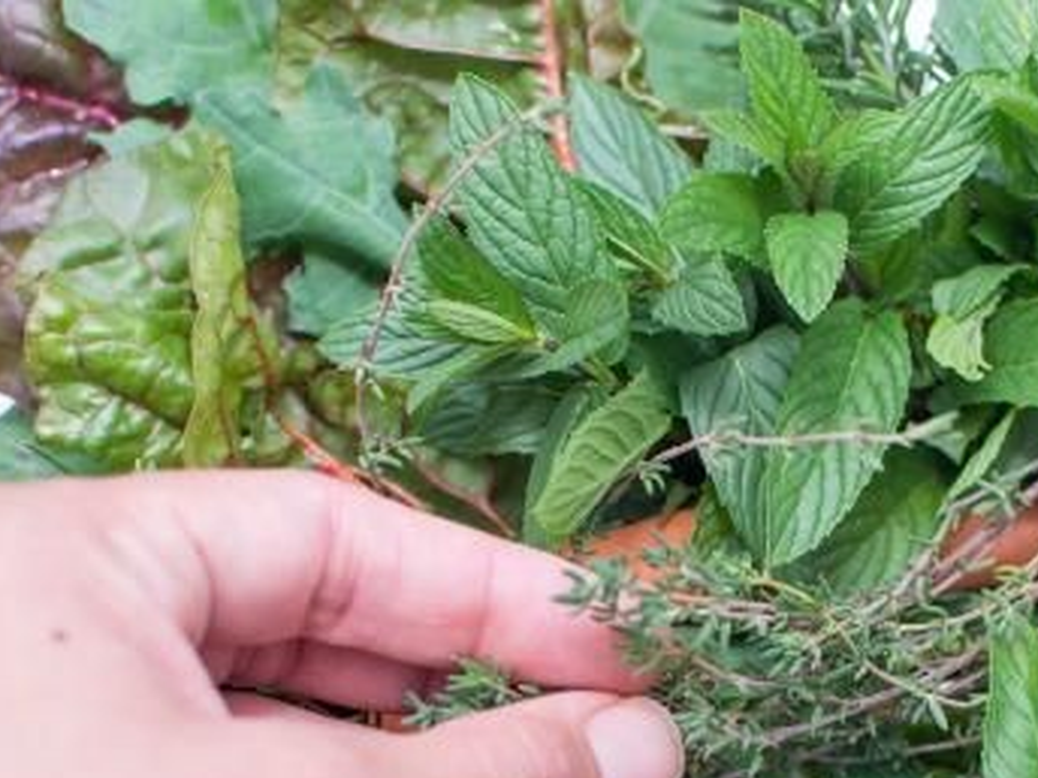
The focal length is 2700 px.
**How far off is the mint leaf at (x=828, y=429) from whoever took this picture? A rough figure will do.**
Maybe 35 cm.

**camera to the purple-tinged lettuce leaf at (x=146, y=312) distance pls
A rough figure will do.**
Looks like 38 cm.

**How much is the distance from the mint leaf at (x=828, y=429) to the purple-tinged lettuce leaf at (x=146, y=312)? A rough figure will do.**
~10 cm

